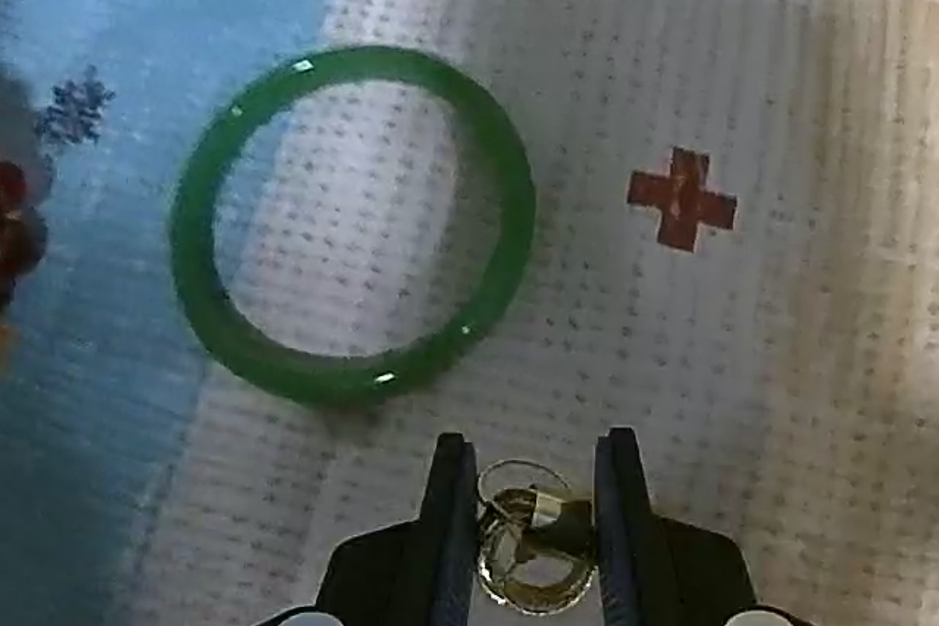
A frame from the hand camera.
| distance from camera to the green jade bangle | 16.7 cm. |
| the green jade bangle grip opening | 7.5 cm. |
